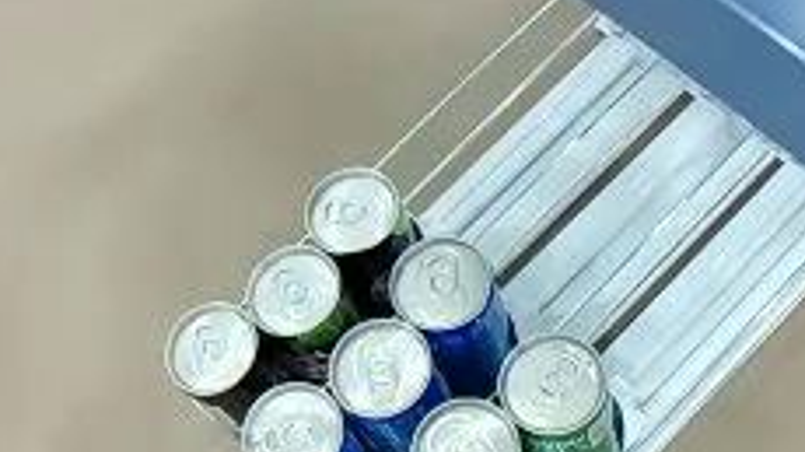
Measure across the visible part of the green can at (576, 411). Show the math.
Physical size ≈ 4.4 cm
Opposite edges: (522, 433), (610, 398)
Size in pixels = √((610 − 522)² + (433 − 398)²) = 95 px
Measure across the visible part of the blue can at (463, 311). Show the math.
Physical size ≈ 4.3 cm
Opposite edges: (424, 339), (496, 289)
Size in pixels = √((496 − 424)² + (339 − 289)²) = 88 px
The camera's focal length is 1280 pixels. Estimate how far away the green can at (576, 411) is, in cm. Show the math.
Distance from the camera = focal length × physical size ÷ size in pixels = 1280 × 4.4 ÷ 95 = 59.3 cm
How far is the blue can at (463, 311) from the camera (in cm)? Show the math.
Distance from the camera = focal length × physical size ÷ size in pixels = 1280 × 4.3 ÷ 88 = 62.5 cm
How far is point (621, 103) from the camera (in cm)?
81.0
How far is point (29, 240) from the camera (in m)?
0.839
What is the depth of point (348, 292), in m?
0.684
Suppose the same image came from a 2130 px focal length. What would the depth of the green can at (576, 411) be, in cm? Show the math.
Distance from the camera = focal length × physical size ÷ size in pixels = 2130 × 4.4 ÷ 95 = 98.7 cm
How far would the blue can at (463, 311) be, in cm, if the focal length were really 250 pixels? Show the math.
Distance from the camera = focal length × physical size ÷ size in pixels = 250 × 4.3 ÷ 88 = 12.2 cm
